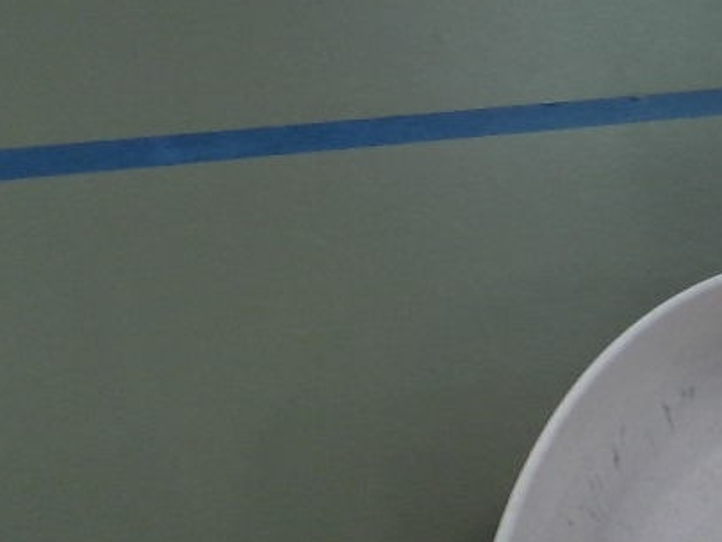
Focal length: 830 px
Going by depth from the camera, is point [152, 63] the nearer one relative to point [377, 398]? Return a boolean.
false
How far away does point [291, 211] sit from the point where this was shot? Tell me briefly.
Somewhere near 9.4 in.
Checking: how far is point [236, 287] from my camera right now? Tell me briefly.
That's 9.0 in.
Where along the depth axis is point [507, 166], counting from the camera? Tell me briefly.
I'd say 9.9 in.
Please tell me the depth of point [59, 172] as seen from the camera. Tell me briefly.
About 9.3 in from the camera.
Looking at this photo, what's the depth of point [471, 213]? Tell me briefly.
I'd estimate 9.6 in.
